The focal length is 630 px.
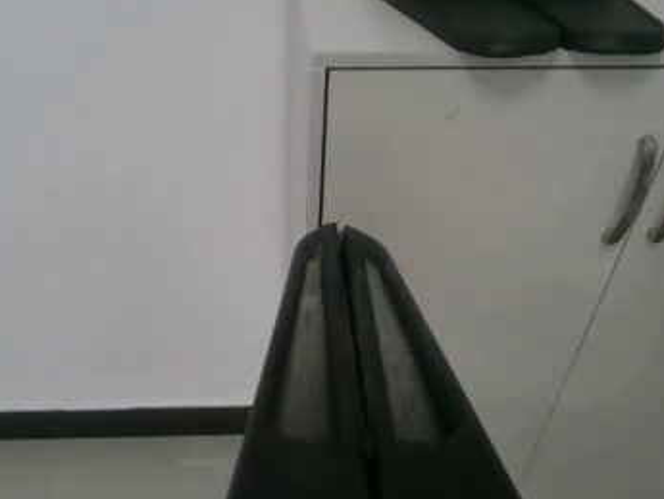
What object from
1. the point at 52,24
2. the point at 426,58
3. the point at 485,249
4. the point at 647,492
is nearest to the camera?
the point at 426,58

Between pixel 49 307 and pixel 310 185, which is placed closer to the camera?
pixel 310 185

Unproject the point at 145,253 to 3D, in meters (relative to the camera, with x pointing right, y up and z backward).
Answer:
(-0.271, -0.006, -0.871)

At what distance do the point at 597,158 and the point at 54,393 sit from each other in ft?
2.98

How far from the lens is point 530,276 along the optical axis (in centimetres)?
58.1

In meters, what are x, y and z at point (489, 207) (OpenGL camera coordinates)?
(0.128, 0.034, -0.526)

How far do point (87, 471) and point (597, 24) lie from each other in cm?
100.4

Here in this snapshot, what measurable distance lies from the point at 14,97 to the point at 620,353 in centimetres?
74.9

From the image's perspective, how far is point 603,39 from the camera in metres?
0.44

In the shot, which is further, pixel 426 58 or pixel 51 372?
pixel 51 372

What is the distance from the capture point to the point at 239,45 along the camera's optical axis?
727 mm

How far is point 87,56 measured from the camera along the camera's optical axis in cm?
71.6

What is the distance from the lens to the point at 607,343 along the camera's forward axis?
0.65 m

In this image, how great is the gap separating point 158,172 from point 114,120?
0.283 feet

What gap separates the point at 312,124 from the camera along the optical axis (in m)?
0.45

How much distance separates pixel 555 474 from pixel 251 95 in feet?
2.00

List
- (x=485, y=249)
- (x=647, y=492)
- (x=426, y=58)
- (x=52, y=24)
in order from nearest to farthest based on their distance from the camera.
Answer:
(x=426, y=58), (x=485, y=249), (x=52, y=24), (x=647, y=492)

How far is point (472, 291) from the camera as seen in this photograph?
0.58 m

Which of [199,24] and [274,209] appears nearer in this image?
[199,24]

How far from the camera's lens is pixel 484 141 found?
0.49 metres

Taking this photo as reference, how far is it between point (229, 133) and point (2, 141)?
286mm

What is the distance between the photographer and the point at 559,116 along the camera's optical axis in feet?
1.59

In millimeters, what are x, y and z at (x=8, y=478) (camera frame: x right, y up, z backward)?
(-560, -395, -1006)
